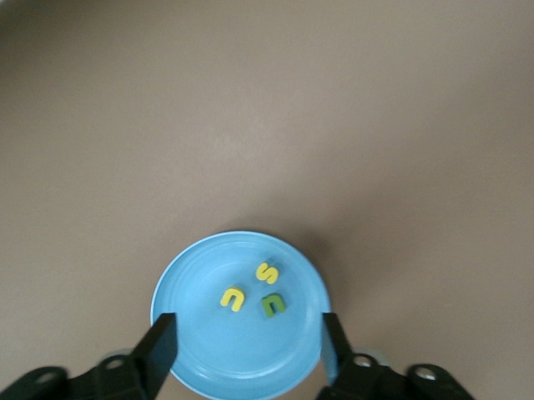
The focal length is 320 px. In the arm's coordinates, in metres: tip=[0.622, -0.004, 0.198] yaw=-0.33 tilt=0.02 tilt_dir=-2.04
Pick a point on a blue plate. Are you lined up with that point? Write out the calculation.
Blue plate: pixel (244, 354)
Spot straight below the gripper: (260, 242)
Gap right in the picture ≈ -0.023 m
Gap up in the picture ≈ -0.134 m
Picture right, in the arm's axes = (cos(yaw), sin(yaw)) = (cos(-0.33), sin(-0.33)) = (0.946, -0.324)
Picture up, in the arm's axes = (-sin(yaw), cos(yaw)) = (0.324, 0.946)
Move = gap right * picture right + gap up * picture up = -0.023 * (0.946, -0.324) + (-0.134) * (0.324, 0.946) = (-0.065, -0.119) m
Target = tip + move = (0.622, -0.004) + (-0.065, -0.119) = (0.557, -0.123) m
Length of the move = sqrt((-0.065)^2 + (-0.119)^2) = 0.136 m
Lined up (within 0.02 m)? 0.136 >= 0.02, so no
